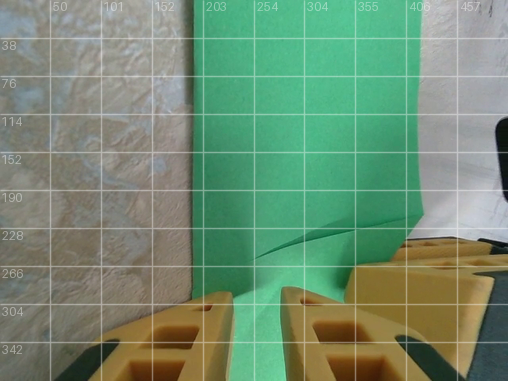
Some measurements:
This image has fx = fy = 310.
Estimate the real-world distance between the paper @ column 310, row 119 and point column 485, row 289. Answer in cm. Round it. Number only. 7
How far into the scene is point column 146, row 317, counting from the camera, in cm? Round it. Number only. 7
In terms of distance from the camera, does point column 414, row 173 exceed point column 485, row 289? Yes.
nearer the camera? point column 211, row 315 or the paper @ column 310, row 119 point column 211, row 315
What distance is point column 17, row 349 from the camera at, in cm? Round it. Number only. 6
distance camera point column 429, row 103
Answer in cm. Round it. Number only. 15
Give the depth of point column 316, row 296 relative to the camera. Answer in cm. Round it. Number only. 8
